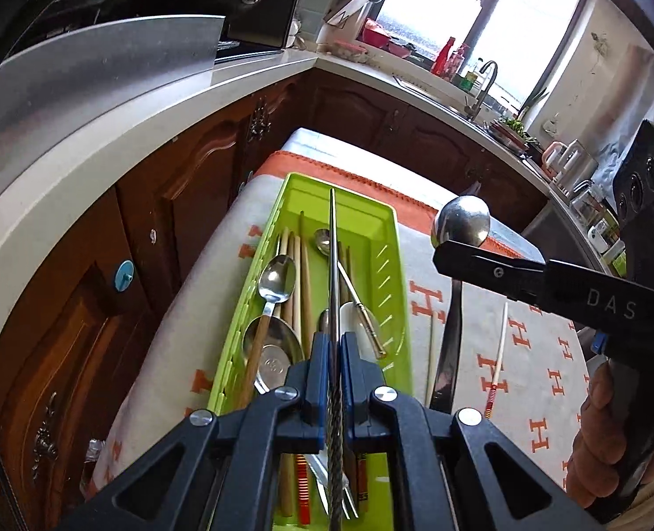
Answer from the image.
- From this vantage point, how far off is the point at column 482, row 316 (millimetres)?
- 294 millimeters.
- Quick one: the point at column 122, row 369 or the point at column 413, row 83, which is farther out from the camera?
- The point at column 413, row 83 is further away.
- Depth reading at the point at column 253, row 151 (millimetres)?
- Close to 581 millimeters.
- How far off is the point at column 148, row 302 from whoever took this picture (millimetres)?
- Looks like 322 millimeters.
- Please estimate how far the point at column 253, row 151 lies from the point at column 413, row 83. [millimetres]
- Looks like 1062 millimeters.
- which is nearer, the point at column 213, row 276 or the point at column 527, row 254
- That's the point at column 213, row 276.
